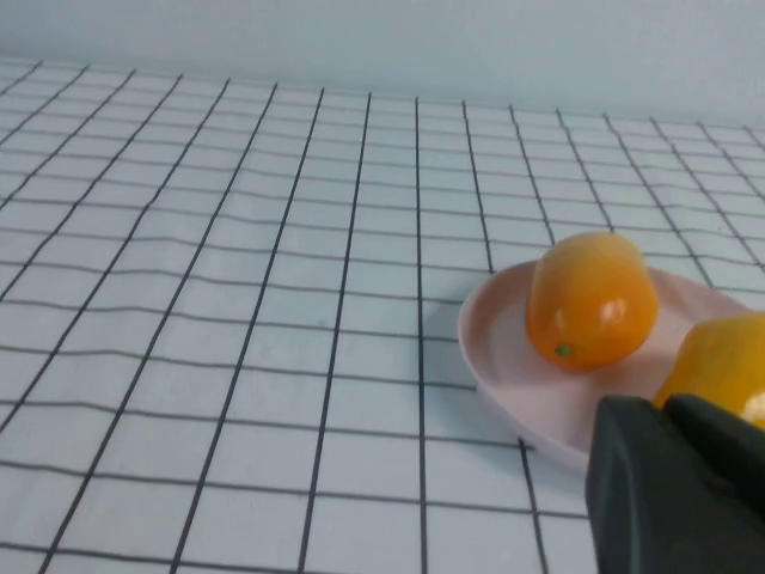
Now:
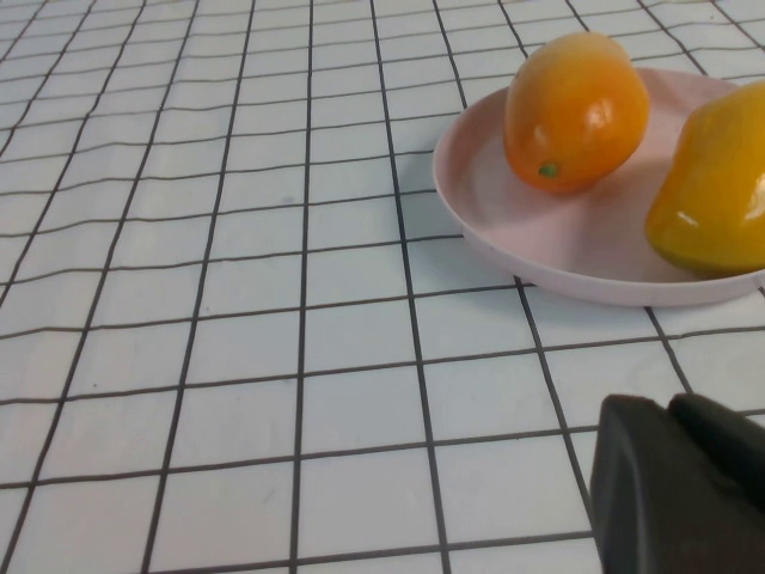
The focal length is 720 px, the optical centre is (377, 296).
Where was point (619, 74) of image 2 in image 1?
[636, 277]
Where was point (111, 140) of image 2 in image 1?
[166, 234]
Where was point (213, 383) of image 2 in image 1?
[230, 485]
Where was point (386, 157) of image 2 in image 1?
[414, 300]
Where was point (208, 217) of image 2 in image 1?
[246, 324]
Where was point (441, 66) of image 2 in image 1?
[473, 224]
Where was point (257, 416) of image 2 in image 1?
[268, 528]
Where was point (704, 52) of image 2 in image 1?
[709, 259]
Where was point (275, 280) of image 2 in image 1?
[299, 397]
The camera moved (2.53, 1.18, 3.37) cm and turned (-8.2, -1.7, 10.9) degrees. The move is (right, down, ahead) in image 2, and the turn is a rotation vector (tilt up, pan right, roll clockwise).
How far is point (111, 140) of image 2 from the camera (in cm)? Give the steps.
Same point in image 1: (166, 234)
Lens distortion: small
With the camera's turn undone = (166, 234) rotated by (8.2, 1.7, -10.9) degrees = (167, 170)
Shift in x = 167 - 111 = 56 px
Pixels from centre = 167 - 377 = -210 px
Depth = (focal length * move right - pixels from centre * move ahead) / shift = (720 * 2.53 - (-210) * 3.37) / 56 = (1821.6 - (-707.7)) / 56 = 2529.3 / 56 = 45.2 cm
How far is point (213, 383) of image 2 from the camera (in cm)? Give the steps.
Same point in image 1: (230, 485)
Lens distortion: small
With the camera's turn undone = (230, 485) rotated by (8.2, 1.7, -10.9) degrees = (283, 399)
Shift in x = 283 - 213 = 70 px
Pixels from centre = 283 - 377 = -94 px
Depth = (focal length * move right - pixels from centre * move ahead) / shift = (720 * 2.53 - (-94) * 3.37) / 70 = (1821.6 - (-316.78)) / 70 = 2138.38 / 70 = 30.5 cm
